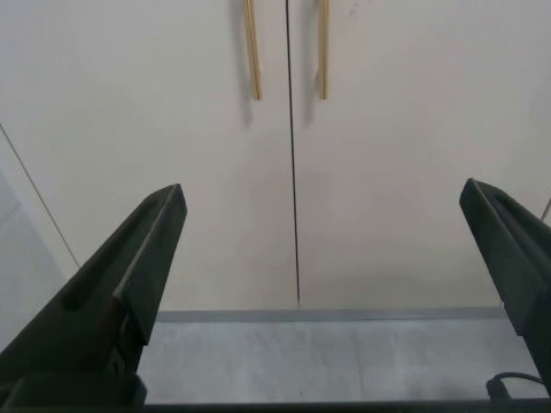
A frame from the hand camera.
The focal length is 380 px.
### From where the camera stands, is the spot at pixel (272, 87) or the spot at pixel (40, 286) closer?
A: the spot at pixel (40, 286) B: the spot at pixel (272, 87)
B

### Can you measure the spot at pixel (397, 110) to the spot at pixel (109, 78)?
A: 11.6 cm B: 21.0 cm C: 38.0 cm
C

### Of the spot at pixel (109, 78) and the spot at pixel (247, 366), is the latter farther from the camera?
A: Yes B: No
A

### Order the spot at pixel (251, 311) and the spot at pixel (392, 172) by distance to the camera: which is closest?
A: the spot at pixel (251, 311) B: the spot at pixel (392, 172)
B

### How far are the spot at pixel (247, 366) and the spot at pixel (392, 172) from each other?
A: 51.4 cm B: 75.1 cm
A

